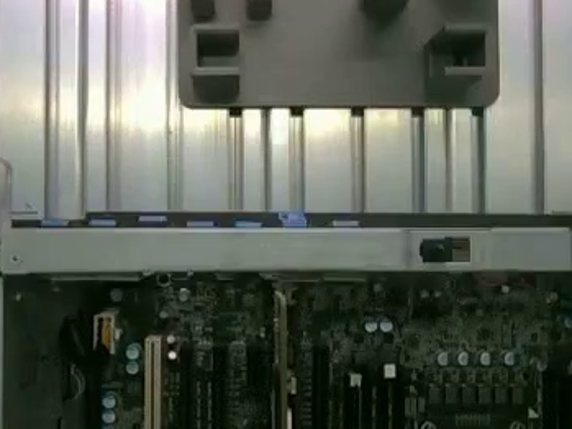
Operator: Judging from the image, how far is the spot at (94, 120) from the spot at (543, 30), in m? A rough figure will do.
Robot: 0.30
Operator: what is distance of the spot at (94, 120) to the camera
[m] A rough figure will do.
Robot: 0.42
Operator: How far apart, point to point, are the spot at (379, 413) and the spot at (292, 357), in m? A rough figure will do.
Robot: 0.06
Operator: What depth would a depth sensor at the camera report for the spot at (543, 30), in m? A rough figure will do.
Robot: 0.45
